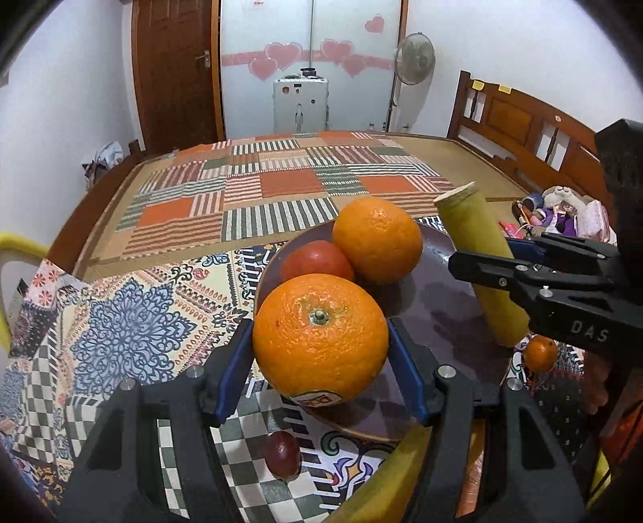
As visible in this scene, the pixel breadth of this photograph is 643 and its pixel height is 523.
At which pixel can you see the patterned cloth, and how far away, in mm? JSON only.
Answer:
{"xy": [132, 321], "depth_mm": 166}

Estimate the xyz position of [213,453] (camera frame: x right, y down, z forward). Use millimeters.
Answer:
(-27, 48, 43)

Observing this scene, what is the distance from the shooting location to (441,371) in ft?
0.230

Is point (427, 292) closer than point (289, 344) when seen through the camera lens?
No

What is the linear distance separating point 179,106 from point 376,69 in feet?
6.163

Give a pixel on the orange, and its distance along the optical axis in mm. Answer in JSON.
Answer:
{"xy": [320, 336], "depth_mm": 87}

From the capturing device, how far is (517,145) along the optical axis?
0.903 m

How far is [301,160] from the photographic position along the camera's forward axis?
2.808 feet

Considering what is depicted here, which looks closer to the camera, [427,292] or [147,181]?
[427,292]

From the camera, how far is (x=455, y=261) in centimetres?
13.3

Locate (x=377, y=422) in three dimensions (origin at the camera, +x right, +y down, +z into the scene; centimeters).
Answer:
(2.9, 8.6, 10.8)

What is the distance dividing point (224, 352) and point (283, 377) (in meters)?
0.024

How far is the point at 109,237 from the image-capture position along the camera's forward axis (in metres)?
0.521

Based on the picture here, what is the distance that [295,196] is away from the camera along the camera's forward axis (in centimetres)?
66.3

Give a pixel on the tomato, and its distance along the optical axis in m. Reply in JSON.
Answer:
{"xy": [315, 259], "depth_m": 0.150}

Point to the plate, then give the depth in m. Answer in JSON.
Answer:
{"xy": [441, 314], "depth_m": 0.172}

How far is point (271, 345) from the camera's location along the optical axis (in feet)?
0.289

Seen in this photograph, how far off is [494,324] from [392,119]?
2168mm

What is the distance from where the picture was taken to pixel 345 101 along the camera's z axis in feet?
5.779

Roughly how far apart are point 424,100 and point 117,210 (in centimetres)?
207.6

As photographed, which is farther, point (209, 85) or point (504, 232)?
point (209, 85)
